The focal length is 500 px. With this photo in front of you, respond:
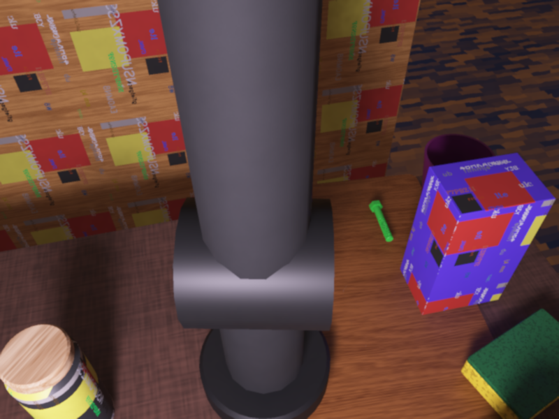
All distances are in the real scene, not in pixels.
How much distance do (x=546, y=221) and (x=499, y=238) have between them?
1.376 meters

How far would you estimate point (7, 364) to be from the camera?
1.298ft

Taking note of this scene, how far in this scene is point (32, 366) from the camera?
1.293ft

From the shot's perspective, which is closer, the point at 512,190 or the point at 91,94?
the point at 512,190

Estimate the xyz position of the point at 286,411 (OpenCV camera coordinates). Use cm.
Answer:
(0.6, 19.1, 47.0)

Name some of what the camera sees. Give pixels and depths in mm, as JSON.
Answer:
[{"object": "jar", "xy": [53, 376], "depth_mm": 390}, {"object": "bolt", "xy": [381, 219], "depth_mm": 665}, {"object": "box", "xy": [472, 230], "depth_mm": 474}]

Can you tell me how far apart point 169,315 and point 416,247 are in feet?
0.973

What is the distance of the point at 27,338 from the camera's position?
1.348 feet

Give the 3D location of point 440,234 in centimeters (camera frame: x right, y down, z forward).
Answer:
(16.1, 2.5, 49.7)

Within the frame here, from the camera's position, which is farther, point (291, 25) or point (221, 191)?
point (221, 191)

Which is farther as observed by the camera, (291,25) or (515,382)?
(515,382)

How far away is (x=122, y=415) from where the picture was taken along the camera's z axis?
507 millimetres

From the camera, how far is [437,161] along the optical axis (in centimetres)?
67.6

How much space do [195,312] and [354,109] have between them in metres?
0.723

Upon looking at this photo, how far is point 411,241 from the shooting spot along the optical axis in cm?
57.2

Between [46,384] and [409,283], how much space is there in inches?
15.87

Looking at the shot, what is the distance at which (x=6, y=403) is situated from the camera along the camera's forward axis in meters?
0.517

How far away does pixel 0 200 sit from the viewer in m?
0.946
